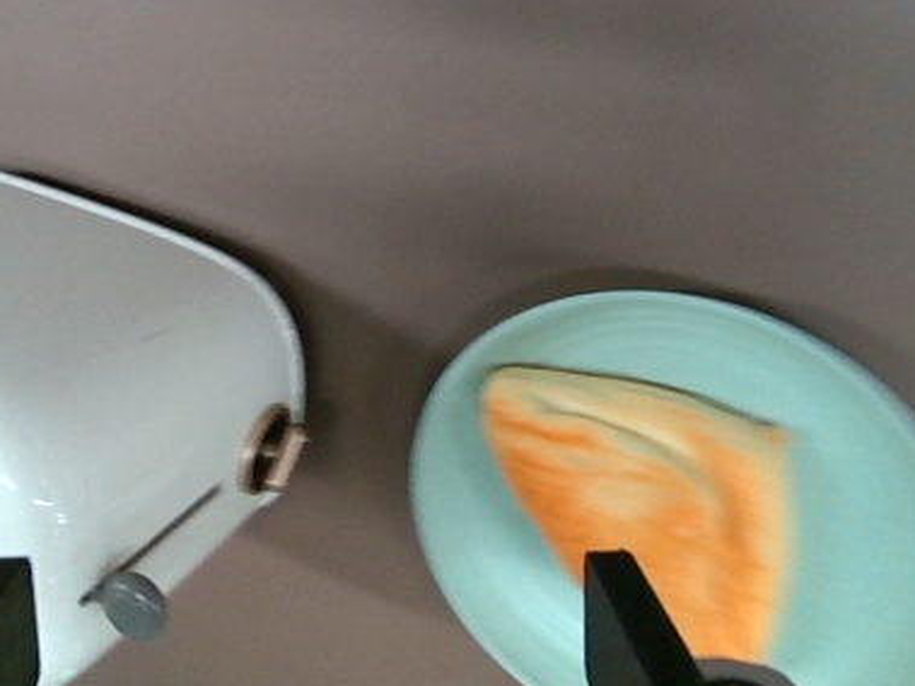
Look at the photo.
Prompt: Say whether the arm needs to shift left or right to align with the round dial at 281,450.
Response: Measured against the claw, the round dial at 281,450 lies left.

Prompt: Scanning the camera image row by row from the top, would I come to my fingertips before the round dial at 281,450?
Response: No.

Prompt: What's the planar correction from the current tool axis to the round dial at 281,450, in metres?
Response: The in-plane displacement from the gripper axis to the round dial at 281,450 amounts to 0.032 metres to the left and 0.068 metres down.

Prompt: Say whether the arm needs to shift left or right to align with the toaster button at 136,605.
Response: Measured against the claw, the toaster button at 136,605 lies left.

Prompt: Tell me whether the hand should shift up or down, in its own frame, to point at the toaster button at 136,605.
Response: In the gripper's own frame, pointing straight at the toaster button at 136,605 requires the gripper to move down.

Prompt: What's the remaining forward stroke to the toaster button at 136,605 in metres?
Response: The approach depth from the fingertips to the toaster button at 136,605 is about 0.136 metres.

